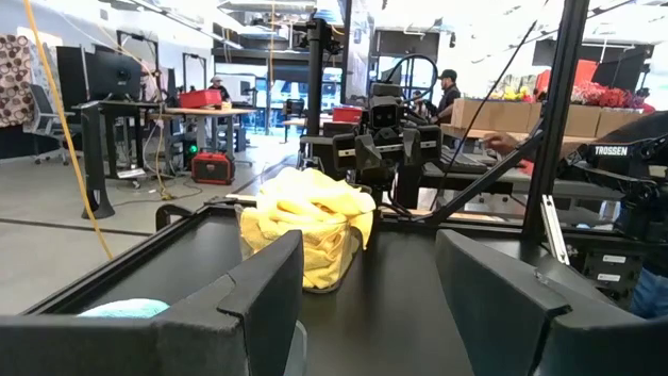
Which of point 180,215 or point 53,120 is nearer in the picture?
point 180,215

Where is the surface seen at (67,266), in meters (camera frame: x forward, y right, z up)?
(2.212, -1.714, -0.506)

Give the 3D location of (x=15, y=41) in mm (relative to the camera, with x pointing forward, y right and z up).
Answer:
(5019, -4588, 2115)

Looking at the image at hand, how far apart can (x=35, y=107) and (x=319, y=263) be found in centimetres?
674.6

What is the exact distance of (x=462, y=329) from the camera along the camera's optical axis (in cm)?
8.8

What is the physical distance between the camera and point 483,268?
7.7 centimetres

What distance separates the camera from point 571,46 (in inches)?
24.64

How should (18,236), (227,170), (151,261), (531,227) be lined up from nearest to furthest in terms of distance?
1. (151,261)
2. (531,227)
3. (18,236)
4. (227,170)

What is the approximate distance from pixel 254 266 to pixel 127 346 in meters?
0.04

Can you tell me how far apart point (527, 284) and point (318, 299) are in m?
0.42

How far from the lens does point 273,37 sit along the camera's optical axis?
17.852ft

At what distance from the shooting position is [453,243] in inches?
3.65

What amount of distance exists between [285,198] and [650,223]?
2.521ft

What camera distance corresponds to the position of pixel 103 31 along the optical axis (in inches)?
193.38

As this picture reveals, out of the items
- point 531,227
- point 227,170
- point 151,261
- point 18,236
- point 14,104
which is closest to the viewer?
point 151,261

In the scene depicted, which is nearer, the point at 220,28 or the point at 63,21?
the point at 63,21

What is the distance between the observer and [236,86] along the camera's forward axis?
214.87 inches

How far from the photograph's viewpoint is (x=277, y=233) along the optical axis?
17.80 inches

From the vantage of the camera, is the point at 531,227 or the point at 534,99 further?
the point at 534,99

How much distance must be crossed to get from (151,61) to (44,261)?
363.5 cm

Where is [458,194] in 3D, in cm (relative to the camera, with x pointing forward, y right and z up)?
(73.8, 26.9, -1.4)

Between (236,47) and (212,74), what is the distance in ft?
2.02

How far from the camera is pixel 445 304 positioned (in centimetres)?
46.9
